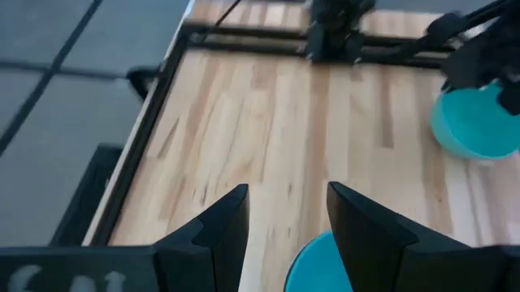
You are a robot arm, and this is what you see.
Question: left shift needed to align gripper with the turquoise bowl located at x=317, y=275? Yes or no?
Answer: No

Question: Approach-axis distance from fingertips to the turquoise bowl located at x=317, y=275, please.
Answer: Around 123 millimetres forward.

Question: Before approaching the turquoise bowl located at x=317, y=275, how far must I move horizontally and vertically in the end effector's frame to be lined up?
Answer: Shift 49 millimetres right and 170 millimetres down.

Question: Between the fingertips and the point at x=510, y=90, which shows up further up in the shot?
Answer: In the shot, the point at x=510, y=90 appears further up.

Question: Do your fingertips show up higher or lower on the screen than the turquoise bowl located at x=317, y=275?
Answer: In the 2D image, the fingertips appear higher than the turquoise bowl located at x=317, y=275.

